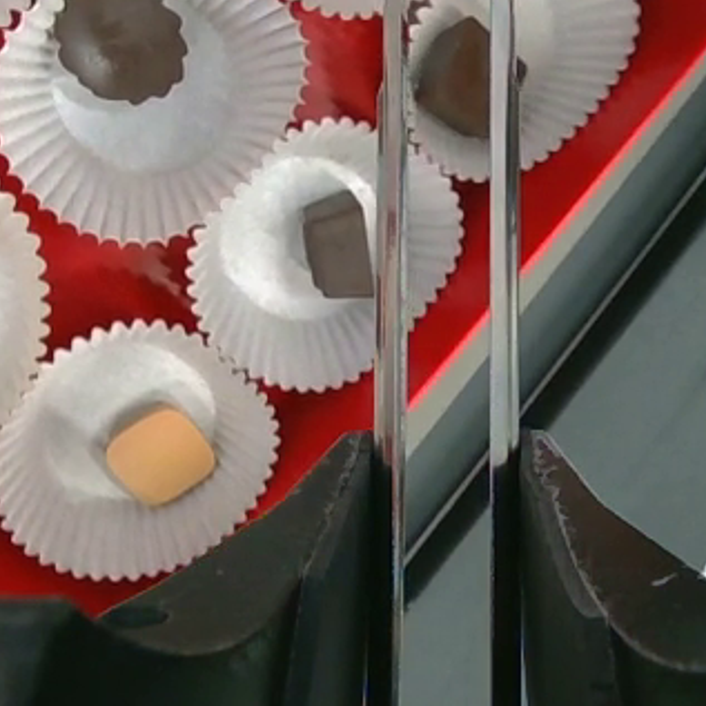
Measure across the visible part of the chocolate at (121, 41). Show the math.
Real span ≈ 2.8 cm
Opposite edges: (80, 82), (161, 2)
Apparent span = √((161 - 80)² + (82 - 2)²) = 114 px
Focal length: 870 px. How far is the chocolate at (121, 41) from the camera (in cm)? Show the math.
Depth = focal length × real span / apparent span = 870 × 2.8 / 114 = 21.4 cm
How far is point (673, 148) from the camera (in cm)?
32.6
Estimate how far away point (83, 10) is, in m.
0.204
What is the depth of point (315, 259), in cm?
24.5
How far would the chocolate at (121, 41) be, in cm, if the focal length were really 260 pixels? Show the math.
Depth = focal length × real span / apparent span = 260 × 2.8 / 114 = 6.4 cm
